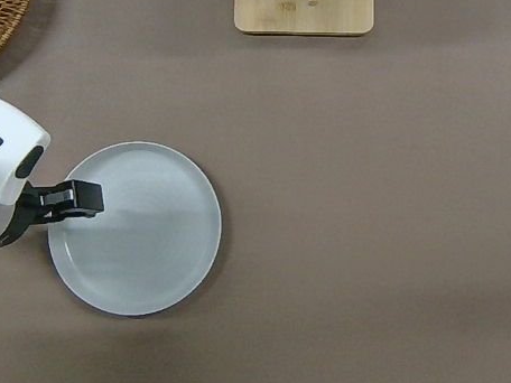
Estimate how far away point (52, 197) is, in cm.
72.4
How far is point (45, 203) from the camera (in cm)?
72.4
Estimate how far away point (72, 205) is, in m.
0.718
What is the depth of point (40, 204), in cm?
71.3
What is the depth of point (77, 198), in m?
0.722
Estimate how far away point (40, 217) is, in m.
0.737
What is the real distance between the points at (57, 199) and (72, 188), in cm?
1.7
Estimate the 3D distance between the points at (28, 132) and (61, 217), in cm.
14.1
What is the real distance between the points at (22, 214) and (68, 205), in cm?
4.6
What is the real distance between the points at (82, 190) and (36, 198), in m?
0.044
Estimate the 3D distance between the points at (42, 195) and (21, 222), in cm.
4.2
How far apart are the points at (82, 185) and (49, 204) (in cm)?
3.4
